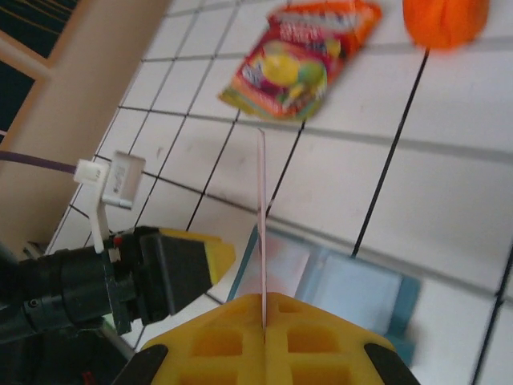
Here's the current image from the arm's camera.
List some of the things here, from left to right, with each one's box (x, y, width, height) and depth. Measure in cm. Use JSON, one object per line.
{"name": "dark framed picture", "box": [0, 0, 90, 63], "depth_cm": 54.4}
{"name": "dark framed picture", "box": [0, 55, 44, 95], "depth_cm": 54.3}
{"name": "red candy bag", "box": [219, 0, 163, 120], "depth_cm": 32.2}
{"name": "orange object", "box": [403, 0, 86, 49], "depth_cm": 25.6}

